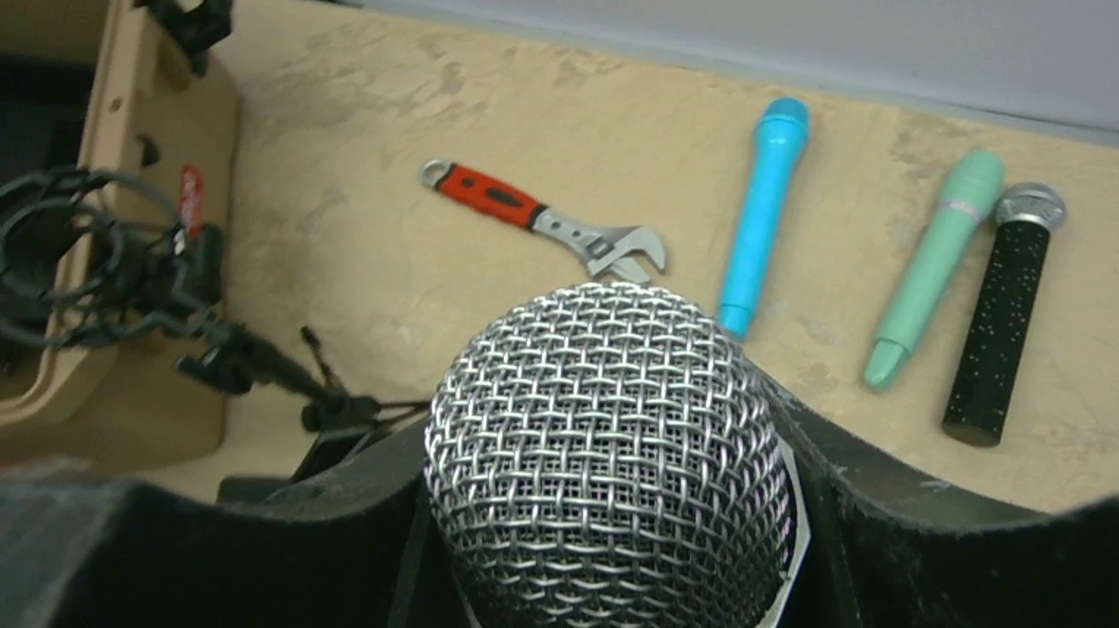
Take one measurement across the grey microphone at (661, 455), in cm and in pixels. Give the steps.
Real size ≈ 4.6 cm
Edges: (428, 455), (791, 455)
Size in the image = 791 - 428 = 363 px
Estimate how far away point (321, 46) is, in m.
0.70
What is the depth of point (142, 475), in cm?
49.7
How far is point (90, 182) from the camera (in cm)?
33.0
